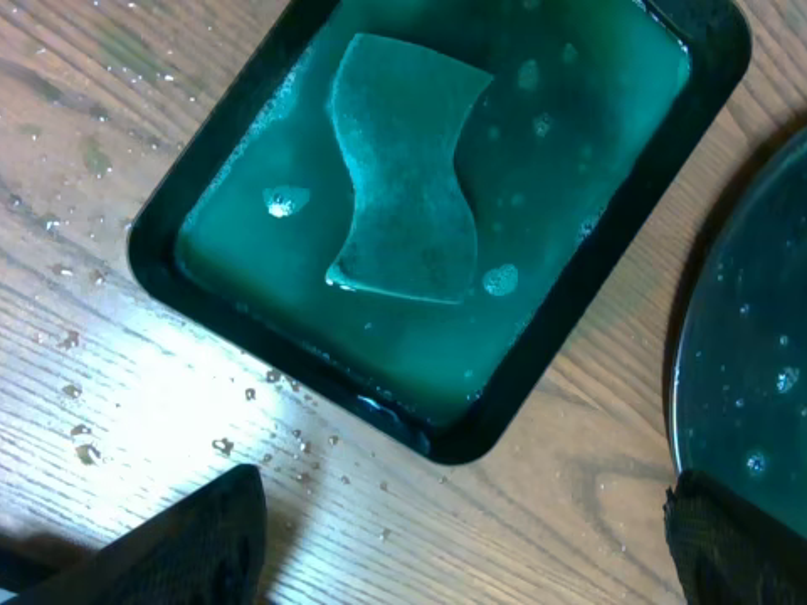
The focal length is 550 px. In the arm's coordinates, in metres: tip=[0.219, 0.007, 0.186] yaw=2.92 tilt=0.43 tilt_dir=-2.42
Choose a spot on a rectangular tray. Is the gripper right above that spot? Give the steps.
Rectangular tray: at (443, 444)
Where the gripper would land: (367, 325)
Offset right in the picture ≈ 0.038 m
Offset up in the picture ≈ -0.064 m
Picture right, in the arm's axes = (cos(yaw), sin(yaw)) = (cos(2.92), sin(2.92)) = (-0.976, 0.220)
Picture up, in the arm's axes = (-sin(yaw), cos(yaw)) = (-0.220, -0.976)
Move = offset right · picture right + offset up · picture up = 0.038 · (-0.976, 0.220) + (-0.064) · (-0.220, -0.976) = (-0.023, 0.071) m
Target = tip + move = (0.219, 0.007) + (-0.023, 0.071) = (0.196, 0.078) m
Distance to move = √((-0.023)² + 0.071²) = 0.075 m
Lined up (within 0.02 m)? 0.075 ≥ 0.02, so no
